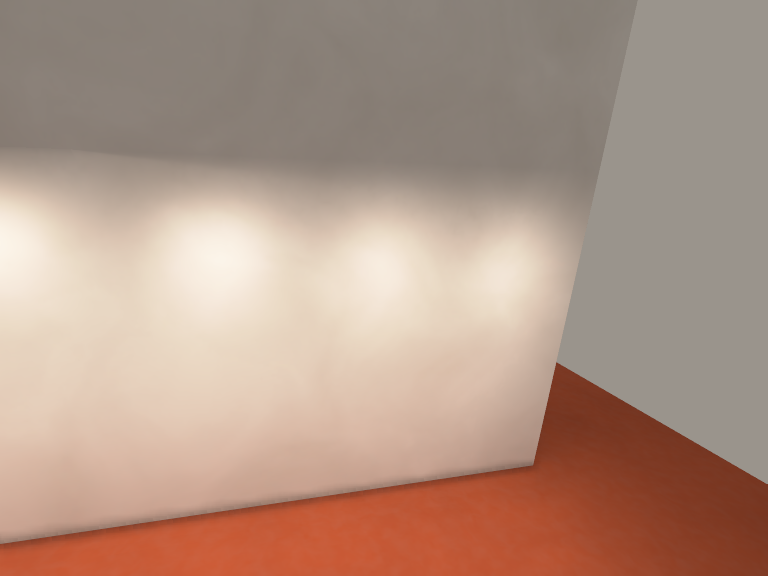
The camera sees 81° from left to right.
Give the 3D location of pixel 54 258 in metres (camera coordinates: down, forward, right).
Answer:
(-0.065, 0.998, -0.731)

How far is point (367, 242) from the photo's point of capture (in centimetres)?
125.1

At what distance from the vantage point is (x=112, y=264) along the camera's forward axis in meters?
1.042

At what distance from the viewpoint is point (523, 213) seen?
141.1 cm

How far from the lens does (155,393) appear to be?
3.779 feet

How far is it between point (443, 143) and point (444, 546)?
1138 mm

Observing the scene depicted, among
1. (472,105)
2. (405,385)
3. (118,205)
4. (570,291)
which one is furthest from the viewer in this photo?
(570,291)

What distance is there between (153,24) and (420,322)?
39.02 inches

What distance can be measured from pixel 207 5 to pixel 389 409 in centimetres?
116.3

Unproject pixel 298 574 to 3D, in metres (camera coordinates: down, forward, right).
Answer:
(0.721, 1.133, -0.215)

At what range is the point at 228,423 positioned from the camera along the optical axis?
124.3 centimetres

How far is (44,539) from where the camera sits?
3.745 feet

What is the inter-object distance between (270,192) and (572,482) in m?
1.460

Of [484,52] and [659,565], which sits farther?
[659,565]

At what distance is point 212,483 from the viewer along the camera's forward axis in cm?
127.2

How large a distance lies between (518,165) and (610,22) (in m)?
0.503

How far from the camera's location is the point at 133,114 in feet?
3.221

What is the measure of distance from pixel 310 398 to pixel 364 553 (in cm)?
43.9

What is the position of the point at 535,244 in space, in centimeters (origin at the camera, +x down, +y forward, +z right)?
(-14.1, 145.9, 49.1)

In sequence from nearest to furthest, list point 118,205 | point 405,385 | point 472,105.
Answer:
point 118,205 → point 472,105 → point 405,385

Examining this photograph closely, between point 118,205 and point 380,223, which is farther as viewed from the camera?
point 380,223

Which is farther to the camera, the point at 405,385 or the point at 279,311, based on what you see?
the point at 405,385

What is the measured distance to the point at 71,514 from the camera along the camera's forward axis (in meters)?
1.155
